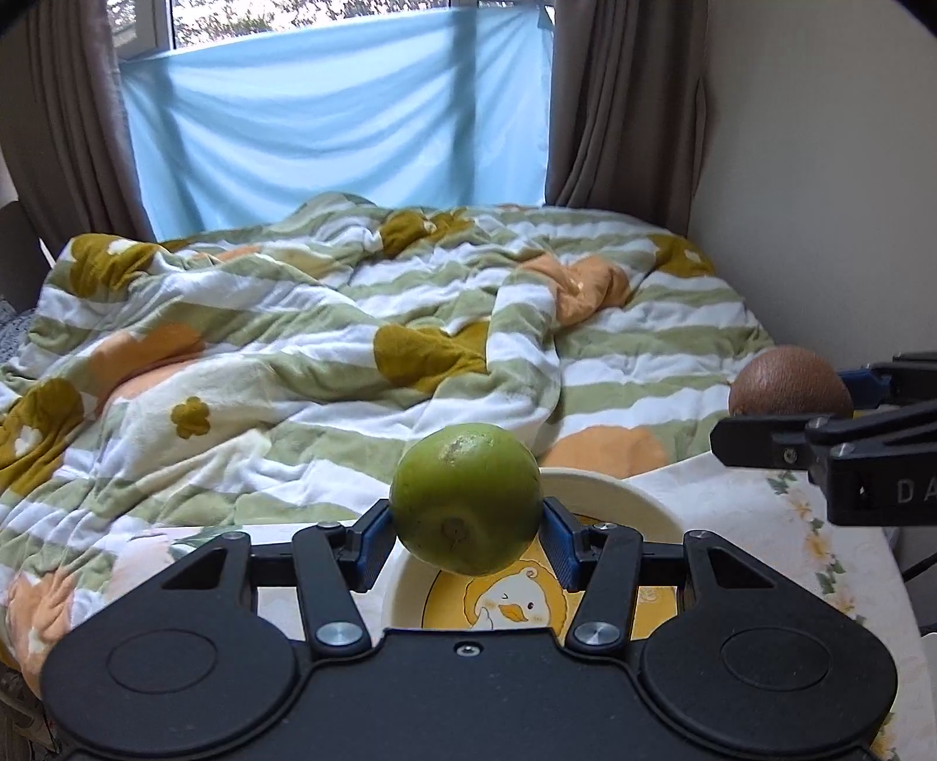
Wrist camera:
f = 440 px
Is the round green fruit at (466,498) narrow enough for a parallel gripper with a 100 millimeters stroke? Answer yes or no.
Yes.

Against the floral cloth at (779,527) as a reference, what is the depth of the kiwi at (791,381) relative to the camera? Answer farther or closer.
Closer.

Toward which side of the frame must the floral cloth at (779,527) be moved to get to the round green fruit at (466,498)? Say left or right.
Left.

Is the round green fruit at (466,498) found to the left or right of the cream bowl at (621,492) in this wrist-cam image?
Left.

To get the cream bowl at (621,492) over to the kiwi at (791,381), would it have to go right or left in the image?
Right.

